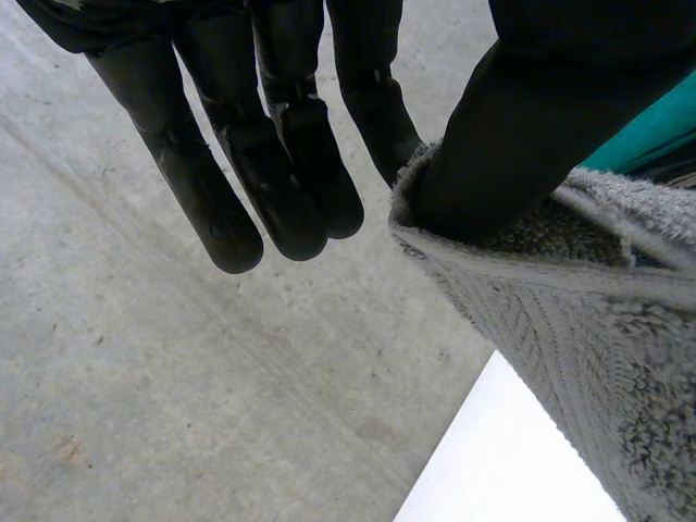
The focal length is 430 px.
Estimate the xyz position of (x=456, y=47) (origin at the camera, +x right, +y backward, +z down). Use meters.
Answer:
(0.264, -1.045, -0.536)

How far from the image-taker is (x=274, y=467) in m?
0.605

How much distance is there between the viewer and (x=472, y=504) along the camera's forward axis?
1.661ft

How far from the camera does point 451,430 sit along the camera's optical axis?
0.689 m

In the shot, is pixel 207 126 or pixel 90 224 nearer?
pixel 90 224

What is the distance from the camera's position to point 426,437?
2.269 feet

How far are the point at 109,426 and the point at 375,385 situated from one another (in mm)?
384

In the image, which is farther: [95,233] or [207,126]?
[207,126]

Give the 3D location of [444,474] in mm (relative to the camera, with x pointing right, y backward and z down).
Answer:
(136, -606, 300)

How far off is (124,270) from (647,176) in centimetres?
73.6

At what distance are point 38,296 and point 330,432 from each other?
1.491ft

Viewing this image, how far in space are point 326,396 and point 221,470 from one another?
0.180 meters

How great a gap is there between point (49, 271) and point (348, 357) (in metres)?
0.455

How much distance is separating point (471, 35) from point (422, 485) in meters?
1.040

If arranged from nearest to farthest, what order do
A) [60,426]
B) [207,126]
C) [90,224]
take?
[60,426], [90,224], [207,126]

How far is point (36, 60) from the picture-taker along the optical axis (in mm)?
694

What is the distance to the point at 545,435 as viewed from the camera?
19.26 inches

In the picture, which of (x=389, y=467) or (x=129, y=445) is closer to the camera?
(x=129, y=445)

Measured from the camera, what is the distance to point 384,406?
687 mm

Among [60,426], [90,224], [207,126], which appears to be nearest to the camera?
[60,426]

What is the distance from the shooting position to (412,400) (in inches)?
27.76

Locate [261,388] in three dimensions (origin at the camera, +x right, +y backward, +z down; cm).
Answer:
(-13.0, -63.5, 18.5)

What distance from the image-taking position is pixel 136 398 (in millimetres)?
578
